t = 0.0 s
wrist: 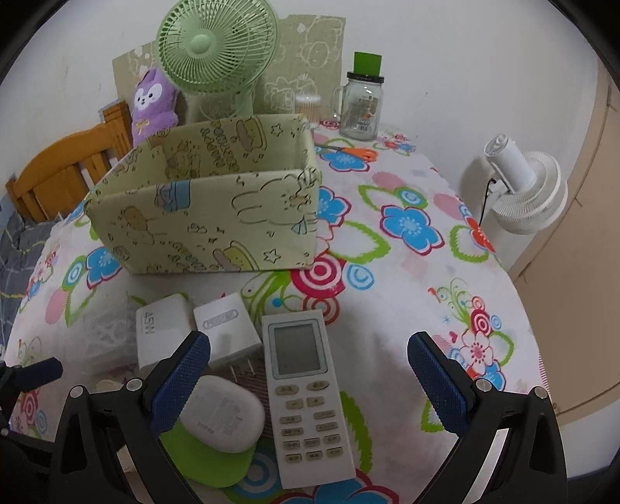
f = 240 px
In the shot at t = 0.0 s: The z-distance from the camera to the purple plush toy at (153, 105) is 35 centimeters.
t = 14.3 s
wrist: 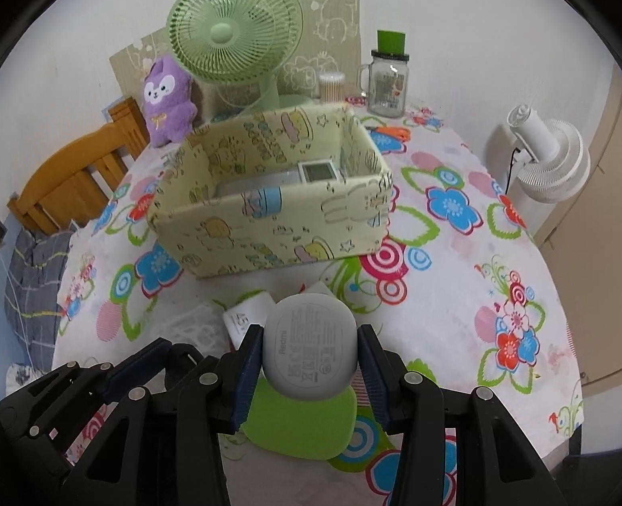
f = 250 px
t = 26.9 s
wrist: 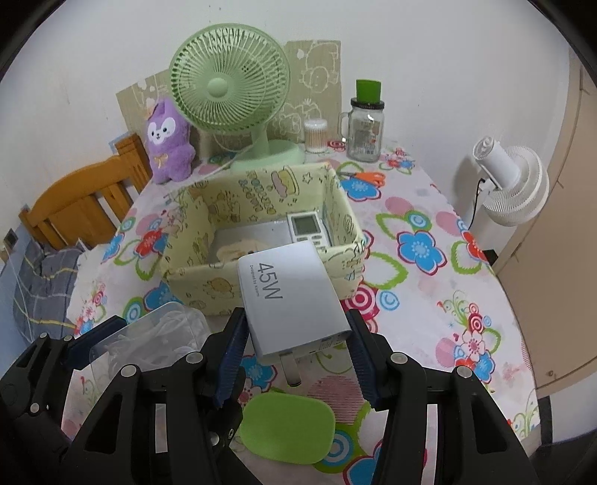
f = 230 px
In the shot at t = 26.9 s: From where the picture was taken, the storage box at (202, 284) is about 20 centimeters away.
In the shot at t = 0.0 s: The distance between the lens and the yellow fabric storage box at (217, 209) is 15 centimeters.
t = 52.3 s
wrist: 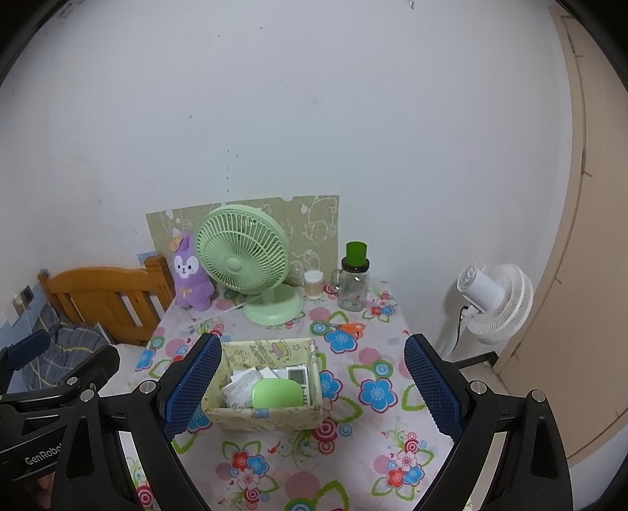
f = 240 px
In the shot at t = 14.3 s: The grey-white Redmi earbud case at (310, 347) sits 10 centimeters from the camera.
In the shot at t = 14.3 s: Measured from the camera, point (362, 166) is 21 centimeters away.
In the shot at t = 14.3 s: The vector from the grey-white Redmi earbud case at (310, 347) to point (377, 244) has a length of 15 centimeters.
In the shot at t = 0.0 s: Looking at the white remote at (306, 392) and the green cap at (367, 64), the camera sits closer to the white remote.
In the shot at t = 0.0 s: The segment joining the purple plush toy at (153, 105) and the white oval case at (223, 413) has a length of 58 centimeters.
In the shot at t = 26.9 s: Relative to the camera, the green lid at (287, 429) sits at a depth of 17 centimeters.
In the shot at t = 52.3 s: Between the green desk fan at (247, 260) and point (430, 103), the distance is 63 centimeters.
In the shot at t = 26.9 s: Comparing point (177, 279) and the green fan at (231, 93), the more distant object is the green fan at (231, 93).
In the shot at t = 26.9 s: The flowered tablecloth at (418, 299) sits 25 centimeters from the camera.
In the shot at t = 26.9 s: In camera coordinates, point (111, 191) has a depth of 55 centimeters.
